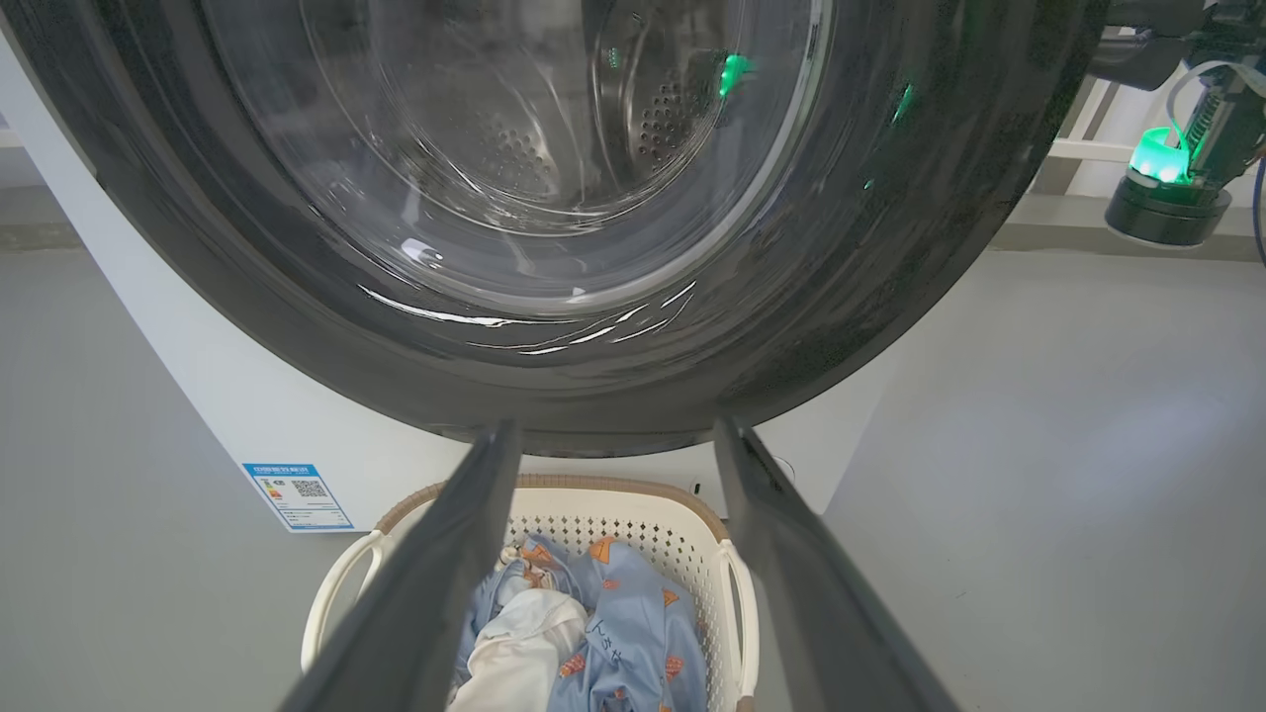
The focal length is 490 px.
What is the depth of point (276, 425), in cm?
39.4
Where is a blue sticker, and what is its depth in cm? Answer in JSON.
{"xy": [292, 486], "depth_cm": 44.4}
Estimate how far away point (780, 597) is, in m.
0.07
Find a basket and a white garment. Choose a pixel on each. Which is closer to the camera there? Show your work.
Basket: pixel (569, 507), depth ≈ 43.5 cm
White garment: pixel (529, 639), depth ≈ 36.0 cm
Depths: 36.0 < 43.5
Answer: white garment
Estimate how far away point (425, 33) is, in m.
0.28
